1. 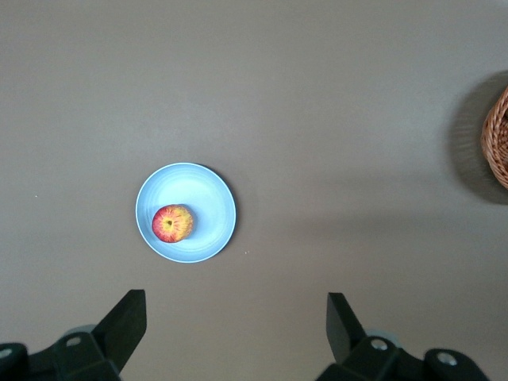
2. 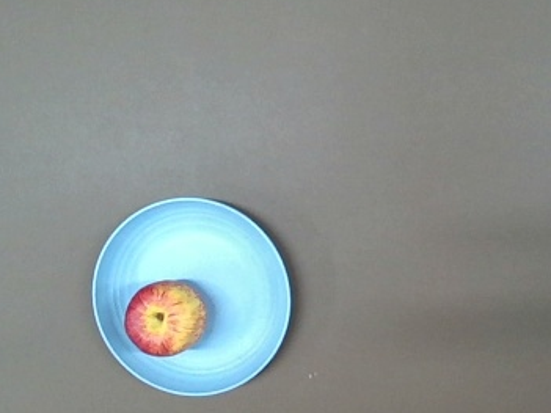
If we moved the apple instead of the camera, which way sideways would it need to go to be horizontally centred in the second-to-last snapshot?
right
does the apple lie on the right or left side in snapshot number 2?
left
